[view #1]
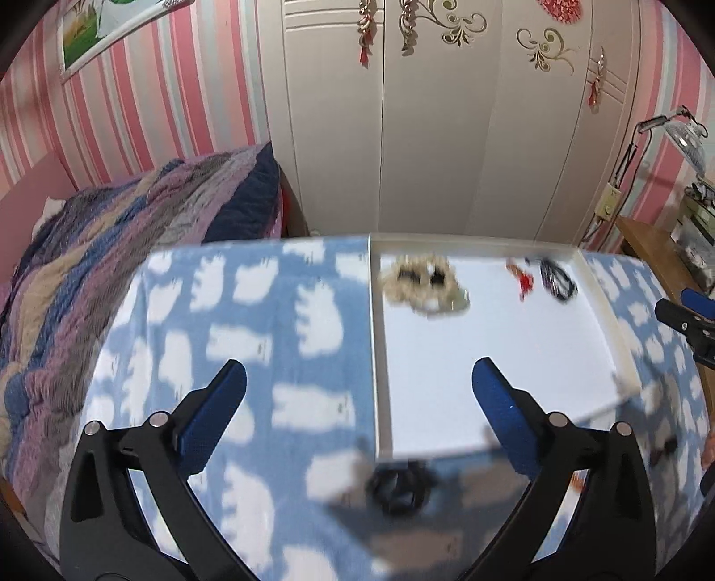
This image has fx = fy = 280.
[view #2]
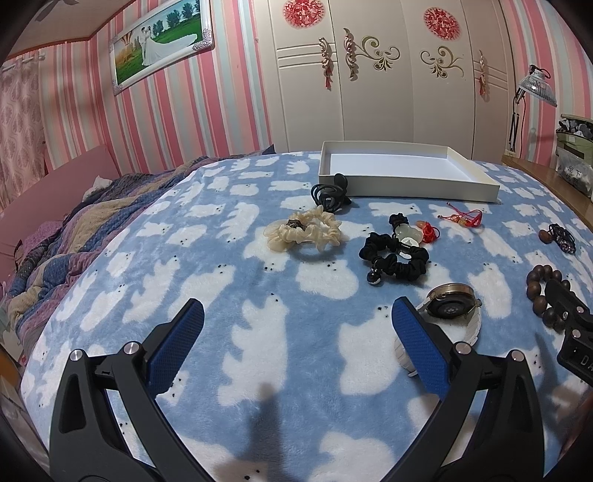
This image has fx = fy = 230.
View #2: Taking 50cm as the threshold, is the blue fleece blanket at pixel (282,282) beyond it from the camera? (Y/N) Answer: N
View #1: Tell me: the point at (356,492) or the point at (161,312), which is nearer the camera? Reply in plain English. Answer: Going with the point at (356,492).
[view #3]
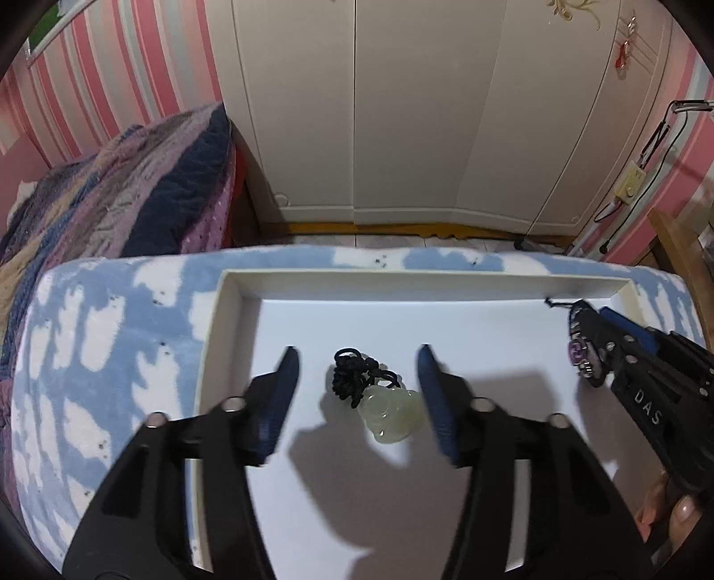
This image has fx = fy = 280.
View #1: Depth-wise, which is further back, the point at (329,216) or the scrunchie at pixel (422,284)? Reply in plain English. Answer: Looks like the point at (329,216).
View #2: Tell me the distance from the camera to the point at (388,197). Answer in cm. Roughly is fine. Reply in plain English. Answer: 33cm.
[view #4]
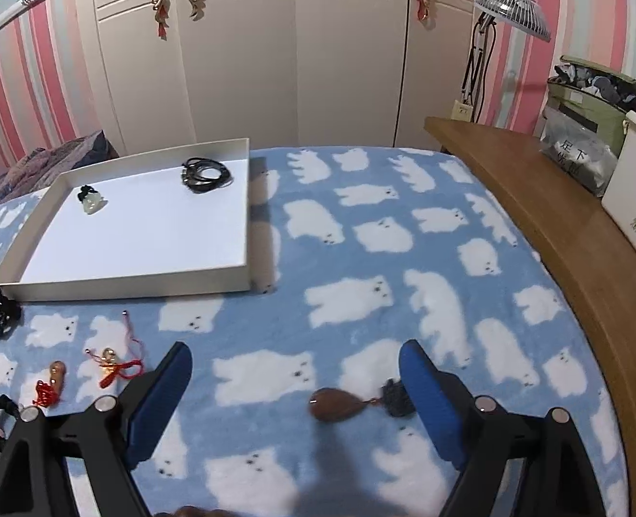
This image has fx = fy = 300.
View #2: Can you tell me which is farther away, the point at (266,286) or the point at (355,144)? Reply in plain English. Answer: The point at (355,144) is further away.
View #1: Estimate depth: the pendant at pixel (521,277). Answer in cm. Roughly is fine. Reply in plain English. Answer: 32cm.
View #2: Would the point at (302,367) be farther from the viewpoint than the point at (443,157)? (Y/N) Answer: N
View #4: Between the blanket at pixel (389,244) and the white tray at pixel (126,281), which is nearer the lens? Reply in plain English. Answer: The white tray sits closer.
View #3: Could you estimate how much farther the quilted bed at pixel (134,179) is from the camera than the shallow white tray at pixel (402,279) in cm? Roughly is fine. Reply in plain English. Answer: About 45cm.
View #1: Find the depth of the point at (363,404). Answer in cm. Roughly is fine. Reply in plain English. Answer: I'd estimate 23cm.
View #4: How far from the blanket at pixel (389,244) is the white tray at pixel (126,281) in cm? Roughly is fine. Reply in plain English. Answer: Roughly 25cm.
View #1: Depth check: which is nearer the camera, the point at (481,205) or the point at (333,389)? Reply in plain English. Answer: The point at (333,389), it seems.
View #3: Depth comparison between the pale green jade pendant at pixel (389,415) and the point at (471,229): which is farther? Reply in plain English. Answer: The point at (471,229) lies farther out.
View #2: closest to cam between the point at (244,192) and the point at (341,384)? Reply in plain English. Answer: The point at (341,384), I think.
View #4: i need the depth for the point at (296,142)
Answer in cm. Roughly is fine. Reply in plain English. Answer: About 112cm from the camera.
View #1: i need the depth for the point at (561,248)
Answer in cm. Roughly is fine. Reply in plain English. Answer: I'd estimate 33cm.
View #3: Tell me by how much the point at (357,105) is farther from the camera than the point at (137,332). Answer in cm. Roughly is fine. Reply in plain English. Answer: That's about 52cm.
